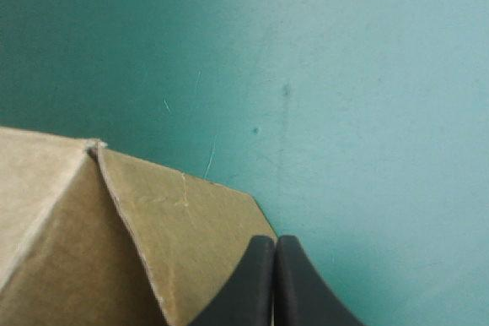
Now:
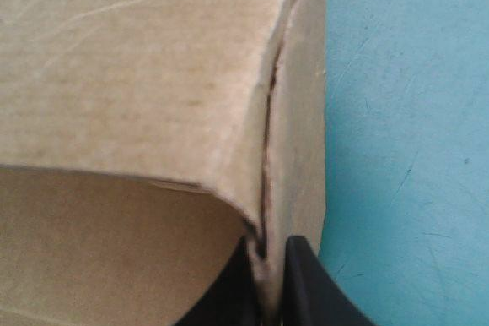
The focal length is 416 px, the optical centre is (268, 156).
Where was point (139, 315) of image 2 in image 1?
out of view
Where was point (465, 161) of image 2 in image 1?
[255, 131]
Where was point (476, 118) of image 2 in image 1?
[257, 93]
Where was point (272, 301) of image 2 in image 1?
moved
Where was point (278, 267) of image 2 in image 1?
moved
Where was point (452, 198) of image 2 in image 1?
[252, 166]
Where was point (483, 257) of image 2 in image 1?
[289, 211]
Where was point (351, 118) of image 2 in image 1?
[155, 120]
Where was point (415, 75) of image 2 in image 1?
[201, 71]
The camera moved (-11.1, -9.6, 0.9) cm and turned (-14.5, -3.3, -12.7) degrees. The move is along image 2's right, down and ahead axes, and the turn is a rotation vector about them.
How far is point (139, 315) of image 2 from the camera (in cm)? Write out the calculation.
In image 1: out of view, so can't triangulate
Estimated depth ≈ 23.0 cm
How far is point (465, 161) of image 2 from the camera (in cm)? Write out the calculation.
In image 1: (255, 131)
Lens distortion: small
With the camera's turn undone = (255, 131) rotated by (14.5, 3.3, 12.7) degrees = (297, 22)
Parallax in x = 297 - 465 = -168 px
Pixels from centre = 297 - 268 = 29 px
Depth = (focal length × move right - pixels from centre × move ahead) / parallax = (416 × (-11.1) - 29 × 0.9) / (-168) = (-4617.6 - 26.1) / (-168) = -4643.7 / (-168) = 27.6 cm
